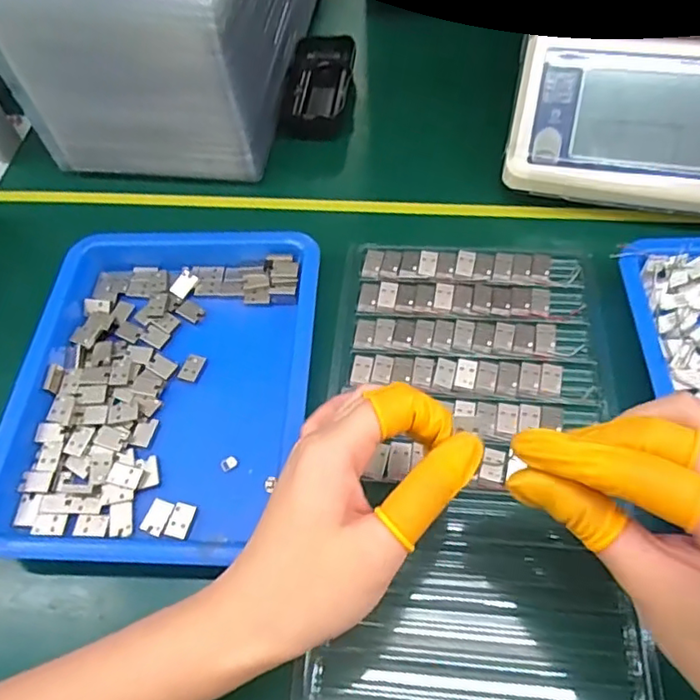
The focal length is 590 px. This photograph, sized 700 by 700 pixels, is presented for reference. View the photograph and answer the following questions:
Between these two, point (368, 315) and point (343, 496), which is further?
point (368, 315)

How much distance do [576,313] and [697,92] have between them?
16.4 centimetres

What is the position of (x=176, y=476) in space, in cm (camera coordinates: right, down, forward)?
(-9.9, 7.2, 33.7)

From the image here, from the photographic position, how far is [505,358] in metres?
0.36

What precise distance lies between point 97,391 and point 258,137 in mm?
216

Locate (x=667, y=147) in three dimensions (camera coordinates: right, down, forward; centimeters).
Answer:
(20.8, -13.3, 38.9)

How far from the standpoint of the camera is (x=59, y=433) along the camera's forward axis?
1.133 feet

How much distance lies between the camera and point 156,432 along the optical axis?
35.0cm

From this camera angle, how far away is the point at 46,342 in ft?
1.20

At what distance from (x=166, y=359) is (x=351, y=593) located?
8.44 inches

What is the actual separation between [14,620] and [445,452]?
24.7cm

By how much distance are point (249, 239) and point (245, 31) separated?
13.4cm

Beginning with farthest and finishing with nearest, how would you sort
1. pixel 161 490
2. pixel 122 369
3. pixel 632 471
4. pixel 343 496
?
1. pixel 122 369
2. pixel 161 490
3. pixel 343 496
4. pixel 632 471

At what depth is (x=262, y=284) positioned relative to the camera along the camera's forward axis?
0.40 meters

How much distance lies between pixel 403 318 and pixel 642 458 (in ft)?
0.65

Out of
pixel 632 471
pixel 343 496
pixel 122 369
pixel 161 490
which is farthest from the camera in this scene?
pixel 122 369

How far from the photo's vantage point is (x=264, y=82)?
0.43 m

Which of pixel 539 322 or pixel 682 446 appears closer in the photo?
pixel 682 446

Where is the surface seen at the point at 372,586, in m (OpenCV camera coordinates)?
(0.008, 0.086, 0.215)

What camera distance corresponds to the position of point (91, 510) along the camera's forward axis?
0.33 meters

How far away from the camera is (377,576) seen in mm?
215

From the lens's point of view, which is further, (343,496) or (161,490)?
(161,490)

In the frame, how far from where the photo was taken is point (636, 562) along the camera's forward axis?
0.686 feet
